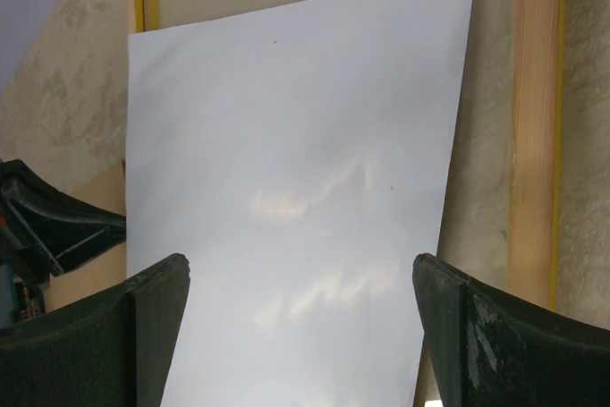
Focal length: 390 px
Euclidean distance to the white sheet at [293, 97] from fingertips: 15.1 cm.
